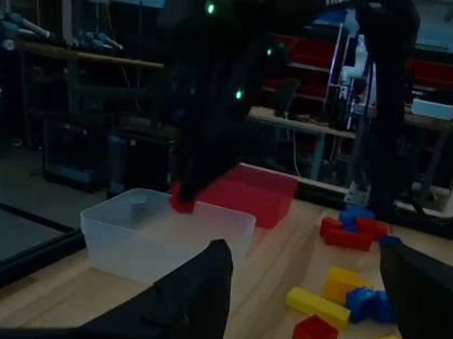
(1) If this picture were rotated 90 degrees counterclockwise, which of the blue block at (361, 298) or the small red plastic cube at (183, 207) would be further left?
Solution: the small red plastic cube
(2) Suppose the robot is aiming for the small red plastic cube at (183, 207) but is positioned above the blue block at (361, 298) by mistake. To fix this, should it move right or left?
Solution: left
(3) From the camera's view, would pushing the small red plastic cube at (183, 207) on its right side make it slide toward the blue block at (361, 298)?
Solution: no
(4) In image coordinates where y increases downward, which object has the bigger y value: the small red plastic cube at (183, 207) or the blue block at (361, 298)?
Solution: the blue block
